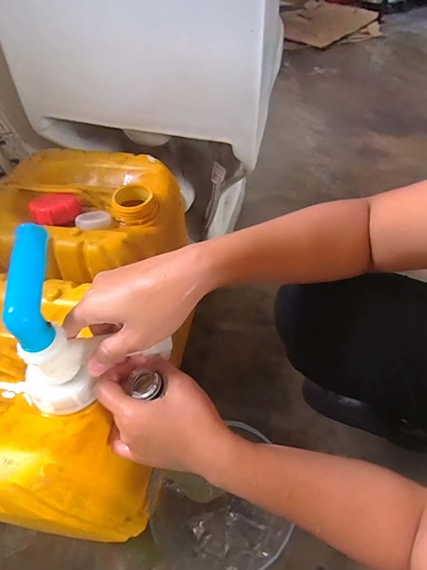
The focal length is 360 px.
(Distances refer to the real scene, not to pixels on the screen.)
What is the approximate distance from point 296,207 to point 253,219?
135 millimetres

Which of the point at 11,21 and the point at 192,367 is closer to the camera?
the point at 11,21

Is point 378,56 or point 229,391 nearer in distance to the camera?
point 229,391

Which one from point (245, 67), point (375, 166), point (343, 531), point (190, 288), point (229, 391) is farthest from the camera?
point (375, 166)

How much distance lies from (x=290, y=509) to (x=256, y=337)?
1.668 feet

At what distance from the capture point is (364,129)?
1393 mm

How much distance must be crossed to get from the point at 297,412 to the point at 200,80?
0.590 meters

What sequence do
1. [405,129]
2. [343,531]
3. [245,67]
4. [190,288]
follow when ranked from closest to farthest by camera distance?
[190,288] < [343,531] < [245,67] < [405,129]

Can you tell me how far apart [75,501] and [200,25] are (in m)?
0.507

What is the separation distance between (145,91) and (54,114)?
0.166 m

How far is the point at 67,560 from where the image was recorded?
56.2cm

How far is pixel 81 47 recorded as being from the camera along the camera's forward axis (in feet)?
1.561

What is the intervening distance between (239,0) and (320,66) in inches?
64.45

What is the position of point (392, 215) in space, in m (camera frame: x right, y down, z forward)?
(0.151, -0.059, 0.305)

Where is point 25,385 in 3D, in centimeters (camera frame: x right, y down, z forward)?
(-16.0, 8.6, 30.7)

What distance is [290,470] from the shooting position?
1.002 ft

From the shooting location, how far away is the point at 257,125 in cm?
50.9

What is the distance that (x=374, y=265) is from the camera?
35.4cm

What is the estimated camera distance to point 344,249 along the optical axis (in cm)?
32.8

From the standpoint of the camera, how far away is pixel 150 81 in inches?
19.37

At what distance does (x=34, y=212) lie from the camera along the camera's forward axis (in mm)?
466

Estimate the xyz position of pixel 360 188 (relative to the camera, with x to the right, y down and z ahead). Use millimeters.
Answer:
(463, -304, 1139)
